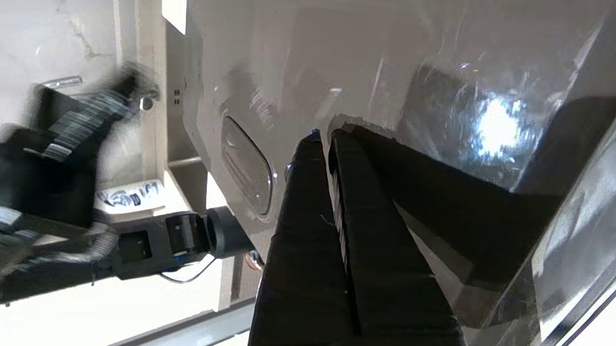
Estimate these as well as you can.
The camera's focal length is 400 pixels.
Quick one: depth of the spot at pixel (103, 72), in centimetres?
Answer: 114.5 cm
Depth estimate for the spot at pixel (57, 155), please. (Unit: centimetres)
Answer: 27.4 cm
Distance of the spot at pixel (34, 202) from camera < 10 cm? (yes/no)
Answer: no
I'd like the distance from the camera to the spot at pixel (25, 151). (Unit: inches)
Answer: 10.6 in
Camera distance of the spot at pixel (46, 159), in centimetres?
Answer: 27.2 cm
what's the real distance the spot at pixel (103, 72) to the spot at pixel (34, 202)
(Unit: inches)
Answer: 40.4 in
